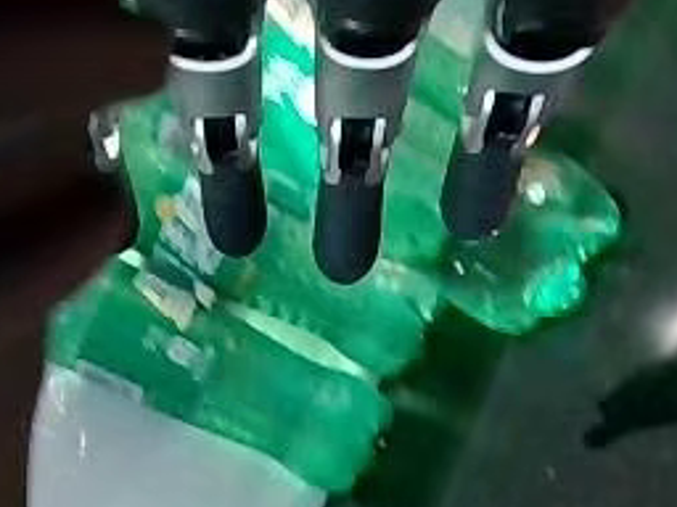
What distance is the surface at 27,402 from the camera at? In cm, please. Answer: That's 6.2 cm.
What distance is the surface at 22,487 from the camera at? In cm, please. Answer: That's 6.5 cm.
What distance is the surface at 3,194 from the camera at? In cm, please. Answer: That's 5.4 cm.
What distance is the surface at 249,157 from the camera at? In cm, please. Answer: That's 17.9 cm.
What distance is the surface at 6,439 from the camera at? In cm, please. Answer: That's 6.1 cm.
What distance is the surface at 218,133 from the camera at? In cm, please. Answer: That's 16.9 cm.
